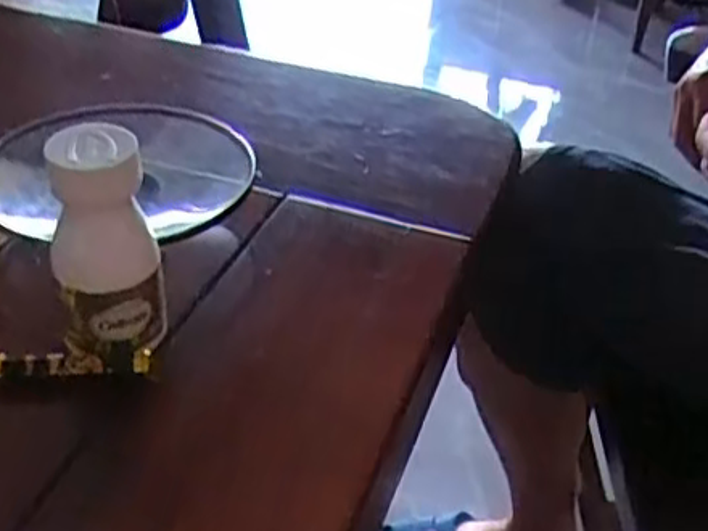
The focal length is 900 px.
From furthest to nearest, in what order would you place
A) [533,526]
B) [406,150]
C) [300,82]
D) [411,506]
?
[411,506] > [533,526] > [300,82] > [406,150]

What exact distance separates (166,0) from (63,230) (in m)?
0.82

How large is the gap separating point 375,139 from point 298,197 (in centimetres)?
11.5

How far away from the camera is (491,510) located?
49.81 inches

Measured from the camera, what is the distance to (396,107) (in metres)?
0.69

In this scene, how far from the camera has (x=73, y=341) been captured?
0.44 meters

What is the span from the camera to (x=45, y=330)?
20.56 inches

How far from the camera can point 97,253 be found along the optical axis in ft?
1.34

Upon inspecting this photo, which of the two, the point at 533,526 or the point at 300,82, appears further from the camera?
the point at 533,526

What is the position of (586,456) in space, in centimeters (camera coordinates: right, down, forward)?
(25.8, 21.1, 99.6)

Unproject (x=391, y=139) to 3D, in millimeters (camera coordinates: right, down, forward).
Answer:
(28, -92, 655)

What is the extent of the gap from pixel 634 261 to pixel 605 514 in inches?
18.29

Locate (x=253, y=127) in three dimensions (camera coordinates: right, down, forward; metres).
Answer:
(-0.078, -0.107, 0.703)

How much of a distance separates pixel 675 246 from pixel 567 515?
0.47 meters

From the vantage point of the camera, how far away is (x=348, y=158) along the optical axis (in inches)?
25.25

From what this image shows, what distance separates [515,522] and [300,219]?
2.093 feet

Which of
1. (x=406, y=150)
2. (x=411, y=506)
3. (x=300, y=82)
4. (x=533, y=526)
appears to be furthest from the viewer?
(x=411, y=506)

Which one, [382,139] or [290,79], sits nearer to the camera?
[382,139]

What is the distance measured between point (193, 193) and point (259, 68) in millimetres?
188

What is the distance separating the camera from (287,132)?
0.68m

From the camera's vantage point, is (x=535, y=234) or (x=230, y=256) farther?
(x=535, y=234)

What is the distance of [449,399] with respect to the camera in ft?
4.10

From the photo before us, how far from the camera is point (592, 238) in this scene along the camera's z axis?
0.70 m
